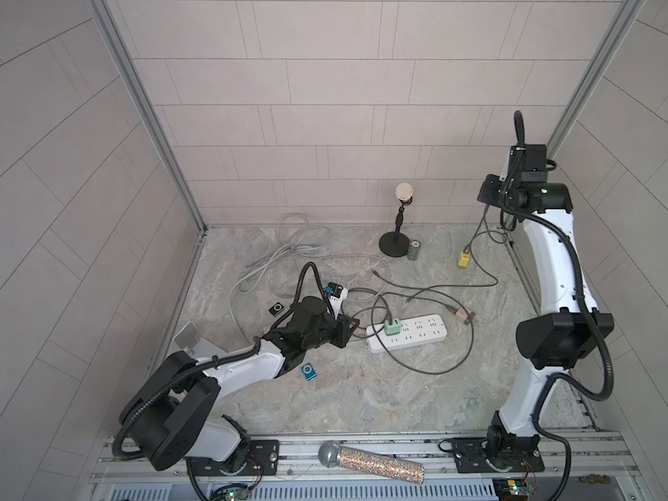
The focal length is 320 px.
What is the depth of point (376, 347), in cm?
88.6
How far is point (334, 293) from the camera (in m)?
0.753
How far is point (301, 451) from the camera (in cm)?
74.9
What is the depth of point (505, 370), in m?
0.869
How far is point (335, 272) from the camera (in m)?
1.077
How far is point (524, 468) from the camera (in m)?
0.724
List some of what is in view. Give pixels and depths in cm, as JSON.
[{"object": "green charger plug", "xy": [392, 328], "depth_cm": 88.0}, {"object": "dark grey charging cable", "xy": [424, 292], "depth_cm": 102.2}, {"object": "glitter handheld microphone", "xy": [330, 455], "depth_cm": 70.1}, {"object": "green camouflage tape roll", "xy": [414, 246], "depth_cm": 106.6}, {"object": "pink charger plug", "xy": [465, 316], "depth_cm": 94.6}, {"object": "beige microphone on stand", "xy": [394, 244], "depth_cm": 113.8}]
